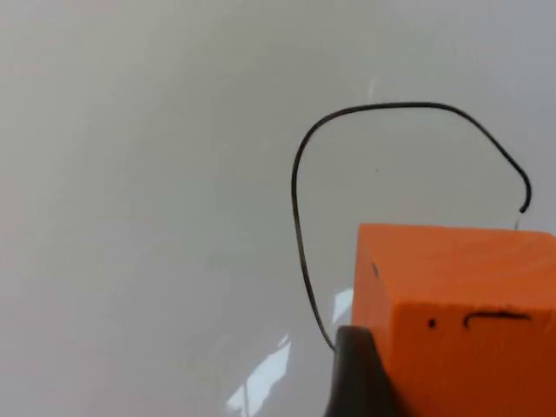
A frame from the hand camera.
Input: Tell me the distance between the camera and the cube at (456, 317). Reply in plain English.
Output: It's about 8.4 centimetres away.
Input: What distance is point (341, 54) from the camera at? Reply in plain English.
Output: Roughly 19.7 centimetres from the viewpoint.
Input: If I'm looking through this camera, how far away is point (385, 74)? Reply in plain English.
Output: 19.7 centimetres, roughly.
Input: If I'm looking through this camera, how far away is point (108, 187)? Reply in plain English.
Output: 20.1 centimetres or so.
